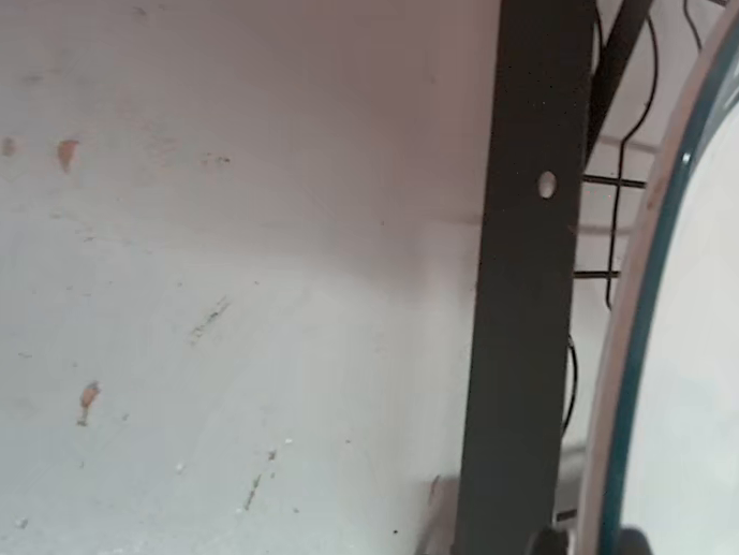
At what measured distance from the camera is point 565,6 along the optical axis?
0.22 m

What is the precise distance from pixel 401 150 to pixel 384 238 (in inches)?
1.20

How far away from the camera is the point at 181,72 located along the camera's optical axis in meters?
0.23

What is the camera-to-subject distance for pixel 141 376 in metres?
0.24

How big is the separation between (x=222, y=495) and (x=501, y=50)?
0.528 feet

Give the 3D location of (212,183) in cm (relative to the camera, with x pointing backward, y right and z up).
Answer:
(-24.1, -4.4, 2.8)

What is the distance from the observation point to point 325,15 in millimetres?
249

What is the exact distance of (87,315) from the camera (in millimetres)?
231

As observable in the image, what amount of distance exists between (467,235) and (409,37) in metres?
0.07

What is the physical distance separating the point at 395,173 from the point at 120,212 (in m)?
0.09

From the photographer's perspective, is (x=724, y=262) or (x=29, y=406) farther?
(x=29, y=406)

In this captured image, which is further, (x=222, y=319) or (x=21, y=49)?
(x=222, y=319)

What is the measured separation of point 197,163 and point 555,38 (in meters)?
0.12

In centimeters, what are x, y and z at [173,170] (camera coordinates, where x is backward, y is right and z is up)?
(-23.5, -5.4, 3.1)

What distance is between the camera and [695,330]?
0.454 feet

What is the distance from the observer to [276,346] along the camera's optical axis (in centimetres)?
25.7

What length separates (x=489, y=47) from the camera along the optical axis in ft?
0.91

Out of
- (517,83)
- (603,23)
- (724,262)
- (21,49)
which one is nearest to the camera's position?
(724,262)

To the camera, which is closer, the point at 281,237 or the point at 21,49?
the point at 21,49

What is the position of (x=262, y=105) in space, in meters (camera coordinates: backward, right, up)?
(-0.244, -0.032, 0.052)

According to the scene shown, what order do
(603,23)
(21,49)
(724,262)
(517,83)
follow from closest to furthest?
(724,262), (21,49), (517,83), (603,23)

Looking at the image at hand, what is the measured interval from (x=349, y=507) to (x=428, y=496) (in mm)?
32

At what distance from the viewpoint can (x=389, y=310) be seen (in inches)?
10.77
